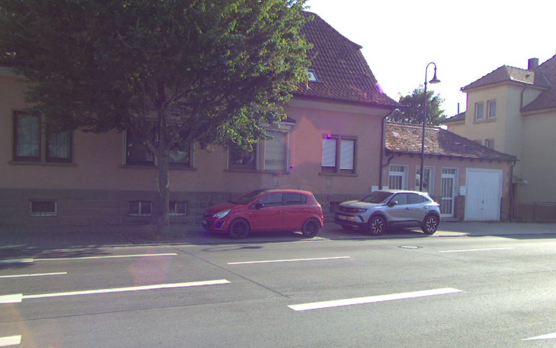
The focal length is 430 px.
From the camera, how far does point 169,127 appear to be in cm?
1263

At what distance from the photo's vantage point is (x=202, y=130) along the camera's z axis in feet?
42.1

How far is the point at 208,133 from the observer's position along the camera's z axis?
13.1 m

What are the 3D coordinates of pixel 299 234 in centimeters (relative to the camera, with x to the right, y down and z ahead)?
(66, 183, 1349)

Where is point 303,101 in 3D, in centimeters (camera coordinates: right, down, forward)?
(99, -280, 1769)

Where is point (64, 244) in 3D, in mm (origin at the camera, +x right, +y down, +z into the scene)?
(-5259, 1658, 10187)

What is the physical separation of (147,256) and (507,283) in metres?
6.69

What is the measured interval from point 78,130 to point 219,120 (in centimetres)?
482

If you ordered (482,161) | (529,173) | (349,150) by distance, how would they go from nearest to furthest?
(349,150) < (482,161) < (529,173)

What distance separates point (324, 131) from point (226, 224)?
24.0ft

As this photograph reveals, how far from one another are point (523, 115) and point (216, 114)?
23505mm

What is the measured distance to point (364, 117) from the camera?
19.2 meters

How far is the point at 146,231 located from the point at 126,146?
4.03 m

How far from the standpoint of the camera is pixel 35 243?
9.93 metres

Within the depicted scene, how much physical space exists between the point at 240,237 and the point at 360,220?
15.7ft

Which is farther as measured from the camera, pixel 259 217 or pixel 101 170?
pixel 101 170

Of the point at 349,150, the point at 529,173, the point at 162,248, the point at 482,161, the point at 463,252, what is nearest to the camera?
the point at 162,248

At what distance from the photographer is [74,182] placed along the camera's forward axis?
13.9 m

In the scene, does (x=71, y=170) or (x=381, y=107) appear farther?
(x=381, y=107)

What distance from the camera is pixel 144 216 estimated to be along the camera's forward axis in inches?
576

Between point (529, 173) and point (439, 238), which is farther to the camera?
point (529, 173)

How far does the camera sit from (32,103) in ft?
36.5

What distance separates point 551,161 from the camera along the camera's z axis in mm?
27083
